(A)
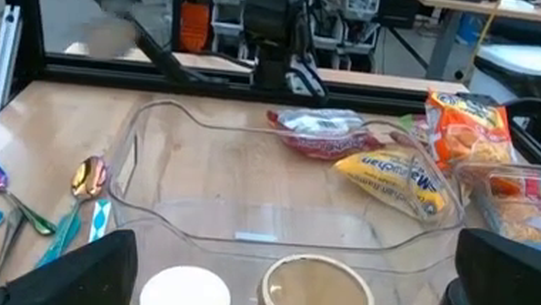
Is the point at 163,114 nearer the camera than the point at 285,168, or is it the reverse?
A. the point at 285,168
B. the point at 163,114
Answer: A
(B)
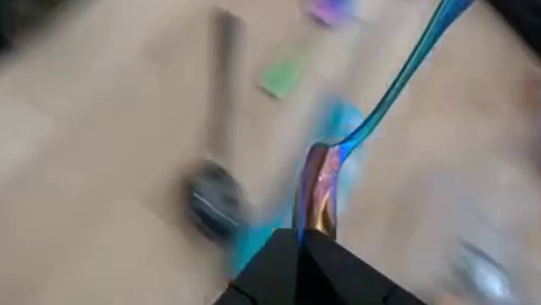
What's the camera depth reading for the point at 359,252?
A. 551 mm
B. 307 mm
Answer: B
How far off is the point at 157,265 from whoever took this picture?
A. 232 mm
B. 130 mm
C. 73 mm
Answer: A
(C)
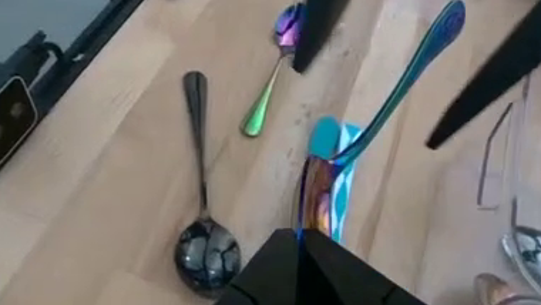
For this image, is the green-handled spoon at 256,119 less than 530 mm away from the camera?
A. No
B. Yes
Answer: B
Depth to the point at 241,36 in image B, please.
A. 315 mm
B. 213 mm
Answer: A
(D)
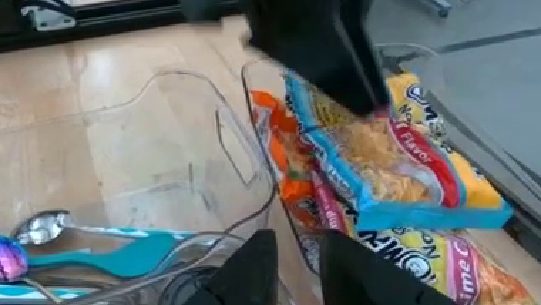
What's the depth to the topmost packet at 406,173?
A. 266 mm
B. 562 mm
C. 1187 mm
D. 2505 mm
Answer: A
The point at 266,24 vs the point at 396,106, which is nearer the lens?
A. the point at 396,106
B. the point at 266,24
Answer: B
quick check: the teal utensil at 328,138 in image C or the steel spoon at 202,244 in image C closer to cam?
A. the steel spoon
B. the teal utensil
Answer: A
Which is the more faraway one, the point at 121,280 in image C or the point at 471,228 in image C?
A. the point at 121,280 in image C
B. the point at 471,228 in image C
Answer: B
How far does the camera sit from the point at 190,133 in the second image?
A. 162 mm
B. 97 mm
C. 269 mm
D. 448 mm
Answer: C
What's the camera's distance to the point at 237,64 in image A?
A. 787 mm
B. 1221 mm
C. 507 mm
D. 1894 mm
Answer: A
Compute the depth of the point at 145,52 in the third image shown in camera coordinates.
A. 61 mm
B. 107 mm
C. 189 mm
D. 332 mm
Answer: D
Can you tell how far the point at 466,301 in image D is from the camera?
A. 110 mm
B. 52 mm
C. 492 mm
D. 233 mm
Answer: D
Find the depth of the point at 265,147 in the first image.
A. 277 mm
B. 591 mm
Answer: B
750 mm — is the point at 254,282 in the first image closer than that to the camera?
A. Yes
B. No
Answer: A
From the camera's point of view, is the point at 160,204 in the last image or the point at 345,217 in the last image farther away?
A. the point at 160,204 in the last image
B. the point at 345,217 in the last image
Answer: A
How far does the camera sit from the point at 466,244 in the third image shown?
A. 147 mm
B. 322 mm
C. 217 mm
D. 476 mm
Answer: B
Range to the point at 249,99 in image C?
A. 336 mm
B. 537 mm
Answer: A
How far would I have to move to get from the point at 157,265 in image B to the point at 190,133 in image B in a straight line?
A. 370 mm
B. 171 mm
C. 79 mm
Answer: C
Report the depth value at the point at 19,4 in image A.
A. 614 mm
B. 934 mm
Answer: A
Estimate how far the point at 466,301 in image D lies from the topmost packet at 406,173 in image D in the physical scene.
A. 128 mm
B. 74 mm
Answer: B
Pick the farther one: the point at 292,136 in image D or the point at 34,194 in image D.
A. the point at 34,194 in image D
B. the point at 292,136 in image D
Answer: A
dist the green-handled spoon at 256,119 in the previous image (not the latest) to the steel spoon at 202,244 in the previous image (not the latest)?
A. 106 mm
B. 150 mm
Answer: A
